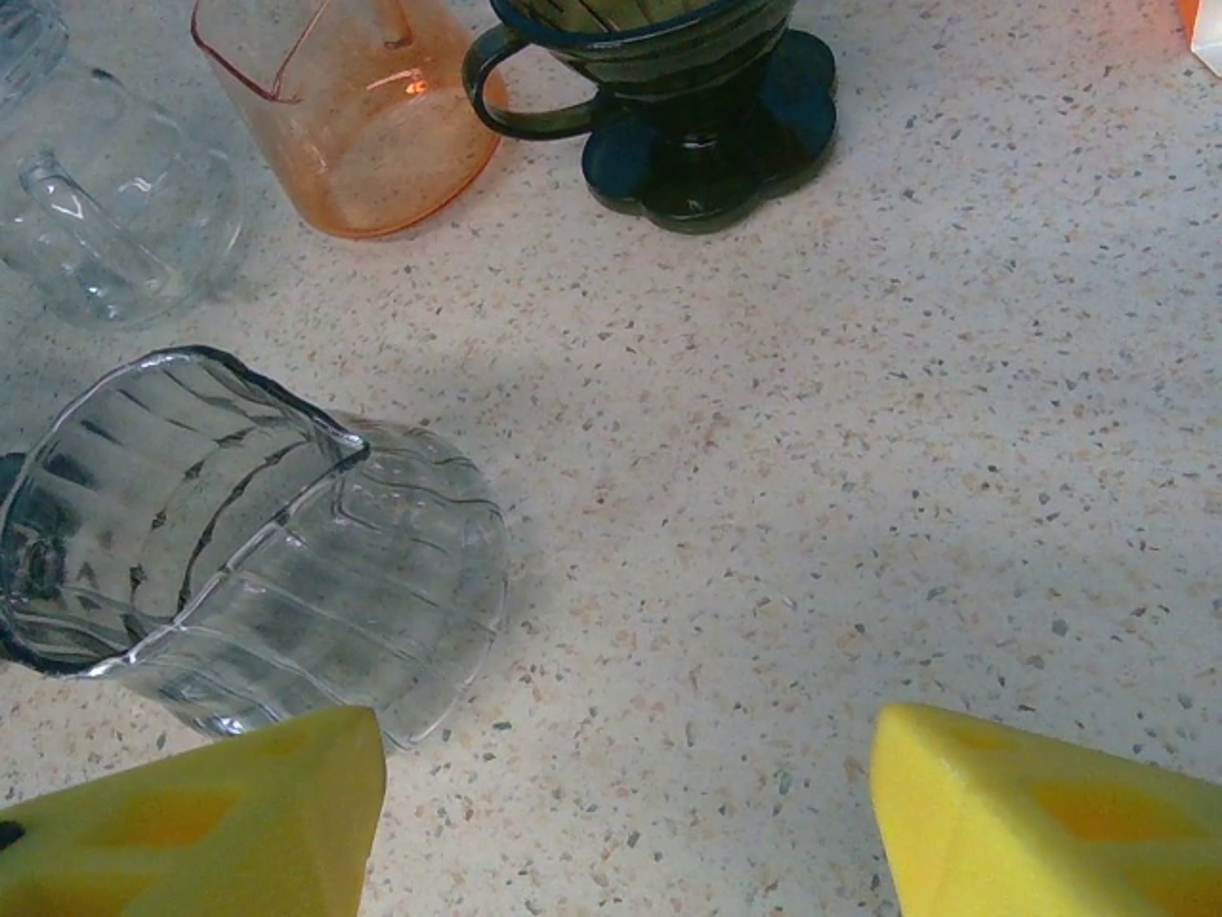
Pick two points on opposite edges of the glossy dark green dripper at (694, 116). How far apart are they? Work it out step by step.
Real size ~ 12.0 cm
Edges: (480, 116), (835, 116)
Apparent size = 835 - 480 = 355 px
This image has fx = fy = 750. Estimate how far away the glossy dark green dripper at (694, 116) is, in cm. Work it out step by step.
Distance = focal length * real size / apparent size = 750 * 12.0 / 355 = 25.4 cm
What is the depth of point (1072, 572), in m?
0.185
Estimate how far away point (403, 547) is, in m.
0.186
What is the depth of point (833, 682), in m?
0.192
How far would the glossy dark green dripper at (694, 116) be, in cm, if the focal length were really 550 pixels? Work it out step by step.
Distance = focal length * real size / apparent size = 550 * 12.0 / 355 = 18.6 cm
